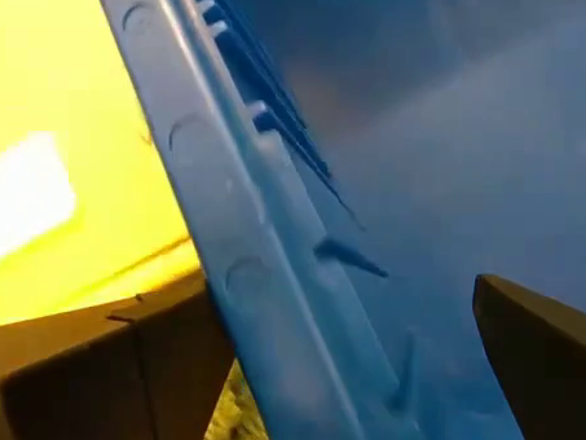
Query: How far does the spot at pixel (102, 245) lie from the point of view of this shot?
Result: 14.2 in
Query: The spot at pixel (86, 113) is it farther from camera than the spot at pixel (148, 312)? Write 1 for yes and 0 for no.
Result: 1
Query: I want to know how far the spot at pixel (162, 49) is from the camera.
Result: 4.0 in
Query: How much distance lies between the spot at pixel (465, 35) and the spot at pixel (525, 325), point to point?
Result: 7.8 in
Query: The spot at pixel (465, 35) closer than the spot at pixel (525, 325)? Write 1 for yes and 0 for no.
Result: 0
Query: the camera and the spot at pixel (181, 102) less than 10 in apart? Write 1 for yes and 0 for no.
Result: 1
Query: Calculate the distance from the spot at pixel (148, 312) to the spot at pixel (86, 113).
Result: 14.0 in
